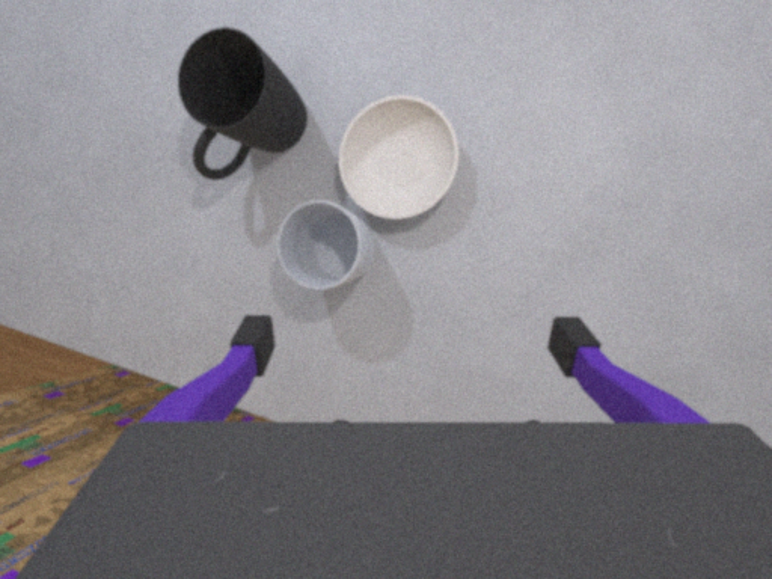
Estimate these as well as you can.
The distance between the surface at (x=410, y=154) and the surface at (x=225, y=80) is 18.3 cm.
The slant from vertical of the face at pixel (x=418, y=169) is 90 degrees.
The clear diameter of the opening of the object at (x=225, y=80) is 7.6 cm.
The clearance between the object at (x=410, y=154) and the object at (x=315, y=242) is 1.0 cm.
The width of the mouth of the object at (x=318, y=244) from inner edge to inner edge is 6.9 cm.
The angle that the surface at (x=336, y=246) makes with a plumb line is 90 degrees.
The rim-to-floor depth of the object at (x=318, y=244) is 6.8 cm.
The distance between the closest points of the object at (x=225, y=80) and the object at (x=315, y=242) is 7.2 cm.
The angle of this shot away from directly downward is 12 degrees.
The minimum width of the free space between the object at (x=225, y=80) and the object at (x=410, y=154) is 4.8 cm.
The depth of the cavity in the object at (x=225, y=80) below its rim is 9.0 cm.
